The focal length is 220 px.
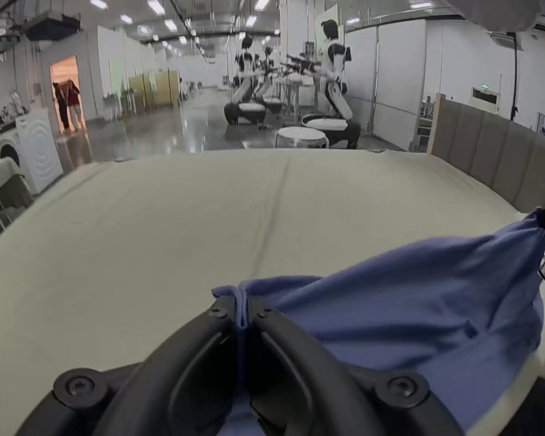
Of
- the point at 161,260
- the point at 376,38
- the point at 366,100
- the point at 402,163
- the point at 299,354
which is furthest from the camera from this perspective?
the point at 366,100

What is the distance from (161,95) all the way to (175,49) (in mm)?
1752

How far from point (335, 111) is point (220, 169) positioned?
2.459 metres

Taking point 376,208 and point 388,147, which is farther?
point 388,147

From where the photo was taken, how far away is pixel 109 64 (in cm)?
427.6

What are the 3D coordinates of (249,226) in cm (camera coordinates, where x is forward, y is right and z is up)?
(49.4, -5.0, -2.0)

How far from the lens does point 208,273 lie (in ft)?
1.227

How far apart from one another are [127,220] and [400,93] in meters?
3.282

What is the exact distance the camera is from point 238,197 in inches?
23.64

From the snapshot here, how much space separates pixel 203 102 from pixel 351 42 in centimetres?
484.0

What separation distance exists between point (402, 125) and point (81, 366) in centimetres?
339.6

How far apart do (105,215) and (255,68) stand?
3548 millimetres

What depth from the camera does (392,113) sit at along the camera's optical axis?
264.3 centimetres

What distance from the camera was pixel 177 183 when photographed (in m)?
0.666

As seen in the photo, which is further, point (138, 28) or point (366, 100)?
point (138, 28)

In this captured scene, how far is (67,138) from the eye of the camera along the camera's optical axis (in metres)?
3.623

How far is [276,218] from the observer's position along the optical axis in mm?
527

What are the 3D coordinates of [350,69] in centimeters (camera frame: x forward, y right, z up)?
(327.3, 150.9, 260.9)

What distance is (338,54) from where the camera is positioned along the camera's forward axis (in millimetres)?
1898

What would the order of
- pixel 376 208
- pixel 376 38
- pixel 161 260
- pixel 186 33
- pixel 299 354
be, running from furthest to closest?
pixel 186 33
pixel 376 38
pixel 376 208
pixel 161 260
pixel 299 354

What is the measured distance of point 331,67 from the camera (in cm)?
203.7

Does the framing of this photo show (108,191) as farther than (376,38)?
No

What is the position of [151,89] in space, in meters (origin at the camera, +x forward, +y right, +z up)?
(5.622, -3.829, 4.166)
